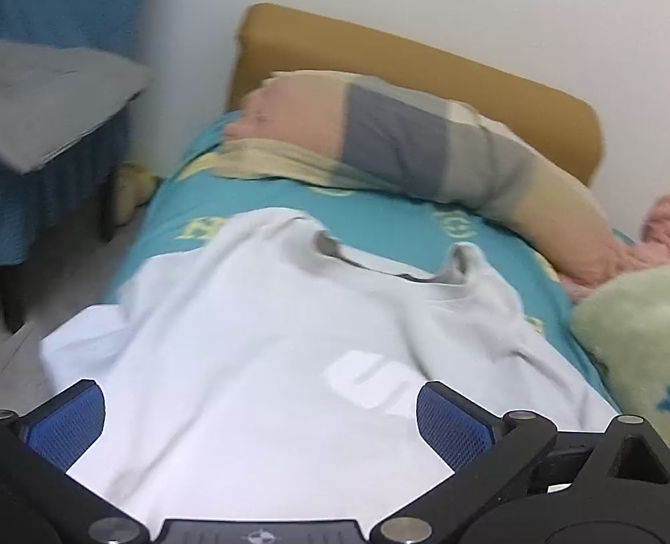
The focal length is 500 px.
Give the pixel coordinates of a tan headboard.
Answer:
(423, 54)

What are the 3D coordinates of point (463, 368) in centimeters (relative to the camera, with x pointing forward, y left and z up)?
(40.9, -11.0, -8.2)

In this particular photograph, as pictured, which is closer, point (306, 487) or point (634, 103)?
point (306, 487)

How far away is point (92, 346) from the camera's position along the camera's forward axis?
341 mm

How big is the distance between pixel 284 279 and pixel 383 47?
2.077 feet

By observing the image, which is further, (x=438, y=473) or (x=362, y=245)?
(x=362, y=245)

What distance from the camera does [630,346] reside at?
1.585 feet

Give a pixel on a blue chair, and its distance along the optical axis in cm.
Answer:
(43, 1), 74.6 cm

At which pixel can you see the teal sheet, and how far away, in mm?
[391,215], 641 mm

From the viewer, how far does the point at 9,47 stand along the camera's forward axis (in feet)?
2.329

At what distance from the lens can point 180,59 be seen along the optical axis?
1014mm

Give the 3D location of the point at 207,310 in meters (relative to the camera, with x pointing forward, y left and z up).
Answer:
(0.400, 0.105, -0.032)

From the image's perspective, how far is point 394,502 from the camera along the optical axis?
30.6 cm

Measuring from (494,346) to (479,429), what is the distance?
0.350 meters

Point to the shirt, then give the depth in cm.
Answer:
[258, 334], 39.4 cm

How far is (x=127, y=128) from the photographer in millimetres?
915

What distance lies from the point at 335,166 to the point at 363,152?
0.139ft

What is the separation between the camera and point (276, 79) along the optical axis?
0.710m

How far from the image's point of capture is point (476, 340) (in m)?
0.436

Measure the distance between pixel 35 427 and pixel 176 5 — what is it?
43.30 inches

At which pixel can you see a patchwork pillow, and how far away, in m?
(423, 142), 0.670 m

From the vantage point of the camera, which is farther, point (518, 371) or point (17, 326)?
point (17, 326)
